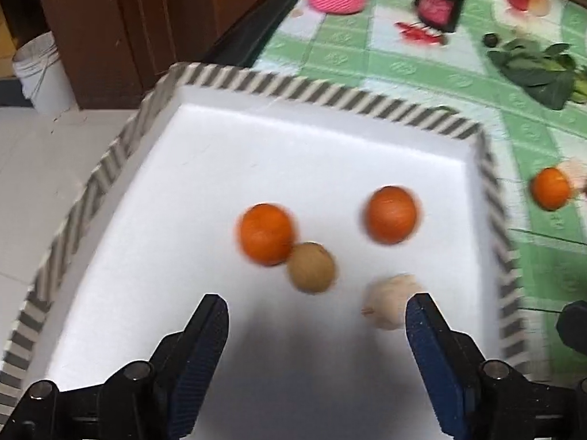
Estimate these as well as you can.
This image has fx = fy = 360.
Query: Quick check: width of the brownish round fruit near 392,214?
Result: 29 mm
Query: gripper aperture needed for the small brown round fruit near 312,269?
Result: 24 mm
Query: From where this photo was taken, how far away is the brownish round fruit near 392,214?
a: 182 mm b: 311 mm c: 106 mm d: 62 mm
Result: a
